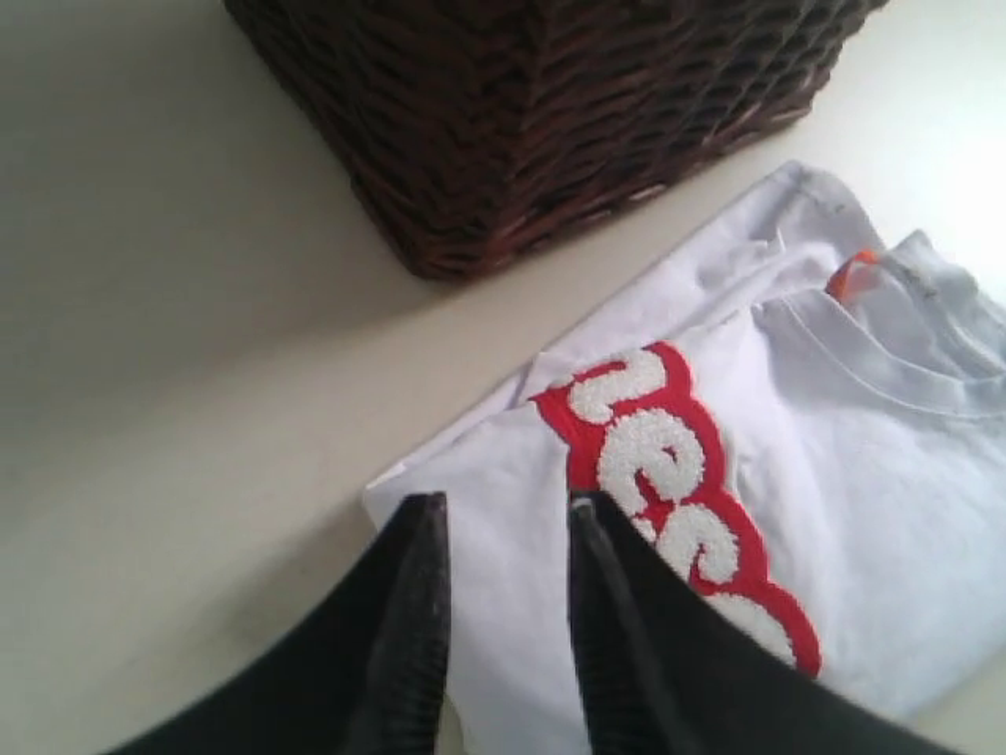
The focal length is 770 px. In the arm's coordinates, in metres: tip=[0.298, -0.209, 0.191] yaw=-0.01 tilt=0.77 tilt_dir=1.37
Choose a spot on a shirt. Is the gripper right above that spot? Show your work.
Shirt: pixel (882, 458)
Going straight down, the gripper lands at: (405, 623)
Gap right in the picture: about 0.211 m
Gap up in the picture: about 0.073 m
Picture right, in the arm's axes = (cos(yaw), sin(yaw)) = (cos(-0.01), sin(-0.01)) = (1.000, -0.010)
Picture up, in the arm's axes = (-sin(yaw), cos(yaw)) = (0.010, 1.000)
Move = gap right * picture right + gap up * picture up = 0.211 * (1.000, -0.010) + 0.073 * (0.010, 1.000) = (0.212, 0.071) m
Goal = tip + move = (0.298, -0.209) + (0.212, 0.071) = (0.510, -0.138) m
Distance to move = sqrt(0.212^2 + 0.071^2) = 0.224 m
Lined up (within 0.02 m)? 0.224 >= 0.02, so no
